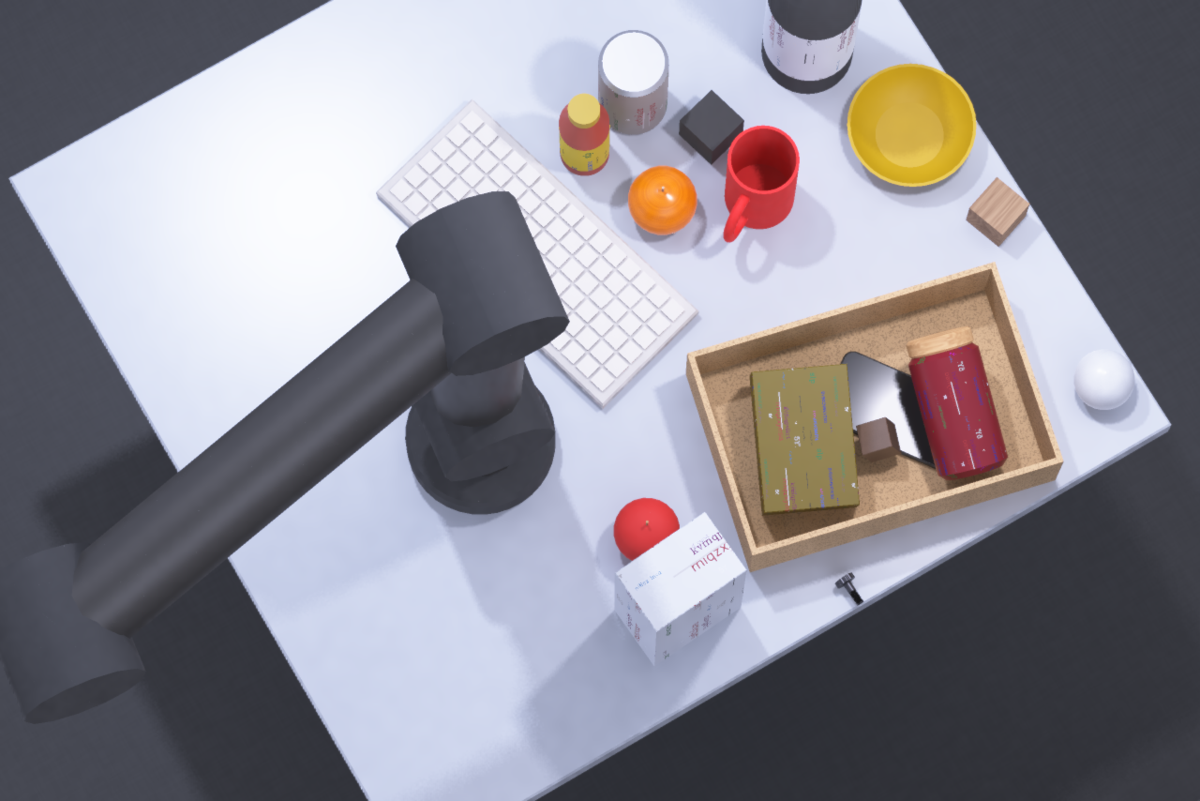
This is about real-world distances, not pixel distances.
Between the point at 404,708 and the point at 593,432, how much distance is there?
0.315 meters

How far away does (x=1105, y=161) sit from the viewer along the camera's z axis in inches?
183.81

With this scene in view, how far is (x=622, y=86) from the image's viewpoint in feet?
12.831

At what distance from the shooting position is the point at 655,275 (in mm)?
3978

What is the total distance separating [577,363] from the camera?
12.982 feet

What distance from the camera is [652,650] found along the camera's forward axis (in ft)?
12.612

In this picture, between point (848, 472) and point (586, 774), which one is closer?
point (848, 472)

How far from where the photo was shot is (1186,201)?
15.280ft

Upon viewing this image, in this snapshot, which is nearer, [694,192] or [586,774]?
[694,192]

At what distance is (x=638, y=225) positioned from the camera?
3978mm

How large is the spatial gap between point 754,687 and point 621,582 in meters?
0.796

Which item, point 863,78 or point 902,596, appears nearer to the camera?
point 863,78

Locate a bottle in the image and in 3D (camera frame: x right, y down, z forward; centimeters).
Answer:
(584, 135), at (-1.4, -24.6, 391.6)

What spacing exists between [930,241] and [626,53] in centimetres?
34.6

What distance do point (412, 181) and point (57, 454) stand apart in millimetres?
767

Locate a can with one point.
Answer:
(634,82)

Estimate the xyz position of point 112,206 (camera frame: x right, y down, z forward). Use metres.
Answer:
(-0.464, -0.184, 4.010)

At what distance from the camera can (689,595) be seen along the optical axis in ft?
12.294

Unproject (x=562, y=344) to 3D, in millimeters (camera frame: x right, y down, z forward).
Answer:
(-35, -52, 3958)
